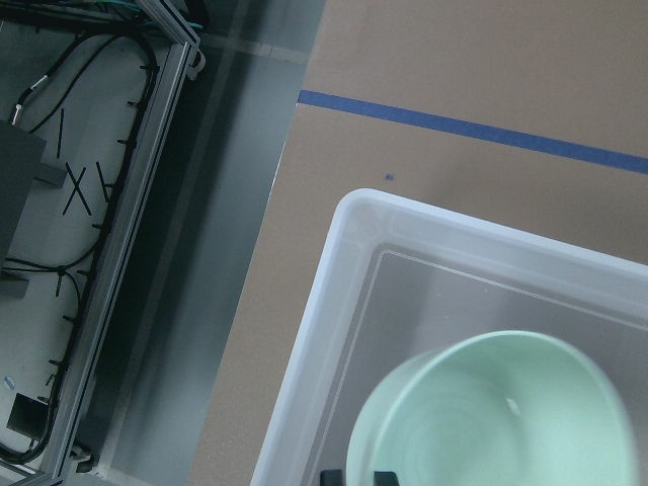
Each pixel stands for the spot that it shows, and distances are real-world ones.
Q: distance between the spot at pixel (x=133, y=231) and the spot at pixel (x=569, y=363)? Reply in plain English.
roughly 110.4cm
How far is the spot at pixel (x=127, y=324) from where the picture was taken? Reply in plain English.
It's 125.1cm away.
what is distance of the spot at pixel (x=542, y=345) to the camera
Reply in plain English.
21.4cm.
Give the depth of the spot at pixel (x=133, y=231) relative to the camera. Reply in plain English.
115.0cm from the camera.
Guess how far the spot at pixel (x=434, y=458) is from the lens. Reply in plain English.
It's about 24.6cm away.
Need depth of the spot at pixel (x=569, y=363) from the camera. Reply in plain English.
Its depth is about 21.4cm.
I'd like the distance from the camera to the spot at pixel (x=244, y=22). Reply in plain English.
Maybe 129.4cm.
